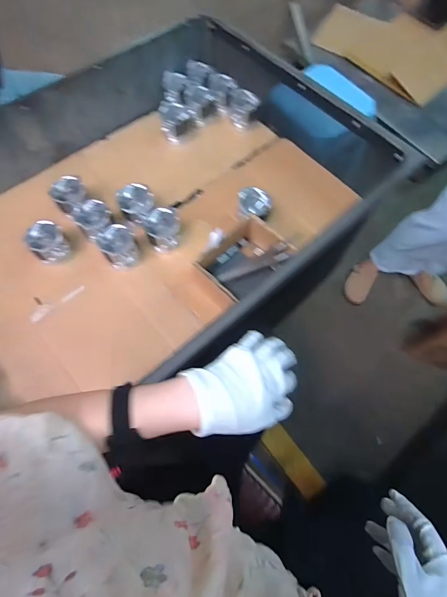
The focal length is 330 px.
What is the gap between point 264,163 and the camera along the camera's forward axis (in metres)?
0.968

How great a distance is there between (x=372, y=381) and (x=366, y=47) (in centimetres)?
160.2

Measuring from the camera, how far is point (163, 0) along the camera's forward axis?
1894 millimetres

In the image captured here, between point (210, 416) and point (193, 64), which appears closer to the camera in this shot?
point (210, 416)

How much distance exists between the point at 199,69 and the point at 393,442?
55.83 inches

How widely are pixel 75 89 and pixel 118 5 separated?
61.12 inches

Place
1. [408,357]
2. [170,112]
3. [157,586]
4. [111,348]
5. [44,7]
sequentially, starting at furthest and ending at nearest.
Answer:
[44,7]
[408,357]
[170,112]
[111,348]
[157,586]

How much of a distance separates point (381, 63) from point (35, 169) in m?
1.637

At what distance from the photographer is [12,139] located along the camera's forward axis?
815 mm

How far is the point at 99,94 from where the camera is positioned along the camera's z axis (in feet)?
2.798

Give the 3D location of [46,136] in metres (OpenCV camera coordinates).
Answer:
(-0.458, -0.419, 0.851)

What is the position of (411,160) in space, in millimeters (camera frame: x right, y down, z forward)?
(416, -304, 728)

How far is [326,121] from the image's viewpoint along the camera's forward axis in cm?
97.0

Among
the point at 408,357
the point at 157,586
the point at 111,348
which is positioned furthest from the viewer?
the point at 408,357

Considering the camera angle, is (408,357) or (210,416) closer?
(210,416)

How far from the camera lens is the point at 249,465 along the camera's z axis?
655 millimetres

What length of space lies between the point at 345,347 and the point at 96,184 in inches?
42.07

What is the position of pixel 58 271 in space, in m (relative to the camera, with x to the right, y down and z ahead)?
(-0.400, -0.066, 0.799)

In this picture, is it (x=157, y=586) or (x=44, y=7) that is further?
(x=44, y=7)

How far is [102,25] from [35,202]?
1648 millimetres

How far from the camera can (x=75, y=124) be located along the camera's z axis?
0.873 metres

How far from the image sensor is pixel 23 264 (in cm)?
81.4

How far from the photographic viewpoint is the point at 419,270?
1172 millimetres
